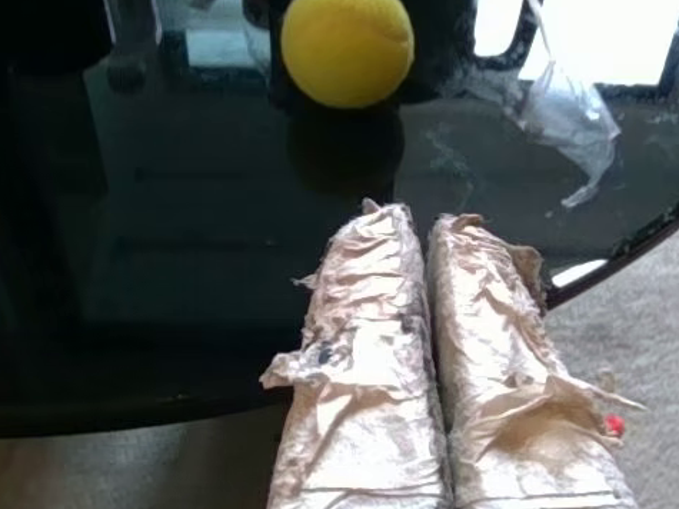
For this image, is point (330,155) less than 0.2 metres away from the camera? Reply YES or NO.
NO
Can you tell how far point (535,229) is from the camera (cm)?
Maybe 42 centimetres.
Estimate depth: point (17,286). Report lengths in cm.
It's 39 centimetres away.
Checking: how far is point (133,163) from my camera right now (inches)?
Estimated at 18 inches.
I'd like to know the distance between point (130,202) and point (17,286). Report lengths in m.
approx 0.07 metres
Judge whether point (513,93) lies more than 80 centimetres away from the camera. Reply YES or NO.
NO
